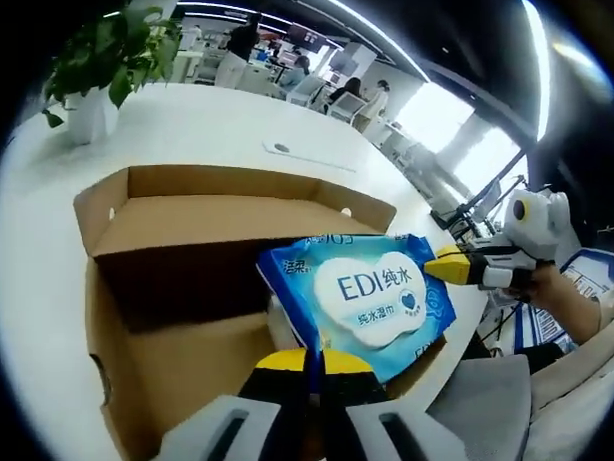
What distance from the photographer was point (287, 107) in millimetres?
823

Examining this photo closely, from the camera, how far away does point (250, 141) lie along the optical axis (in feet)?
1.481

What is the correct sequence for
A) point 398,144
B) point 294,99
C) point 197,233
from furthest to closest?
point 398,144, point 294,99, point 197,233

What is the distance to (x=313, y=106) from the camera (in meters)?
2.896

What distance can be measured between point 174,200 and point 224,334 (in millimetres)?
158

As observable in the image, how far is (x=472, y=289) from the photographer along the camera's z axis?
1.718 ft

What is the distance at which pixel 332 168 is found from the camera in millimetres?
540

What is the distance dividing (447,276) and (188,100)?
769 mm

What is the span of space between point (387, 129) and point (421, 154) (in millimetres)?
1230

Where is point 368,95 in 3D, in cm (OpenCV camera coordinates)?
(93.5, -217.6, 275.2)

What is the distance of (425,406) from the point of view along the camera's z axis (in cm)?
18.9

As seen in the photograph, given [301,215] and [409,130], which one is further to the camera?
[409,130]

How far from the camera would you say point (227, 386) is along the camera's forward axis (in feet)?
0.447

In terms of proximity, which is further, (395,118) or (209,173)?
(395,118)

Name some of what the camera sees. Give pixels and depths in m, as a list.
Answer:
- open brown cardboard shoe box (166, 321): 0.148 m

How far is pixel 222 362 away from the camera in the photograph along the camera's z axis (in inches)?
5.92

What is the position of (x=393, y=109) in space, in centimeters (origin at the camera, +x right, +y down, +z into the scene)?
(199.4, -294.2, 412.2)

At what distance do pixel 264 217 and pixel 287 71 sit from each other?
9.389 ft
